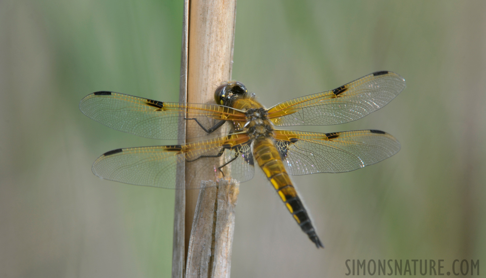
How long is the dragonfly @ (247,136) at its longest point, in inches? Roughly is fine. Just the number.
3
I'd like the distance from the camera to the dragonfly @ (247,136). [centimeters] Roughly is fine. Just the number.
6
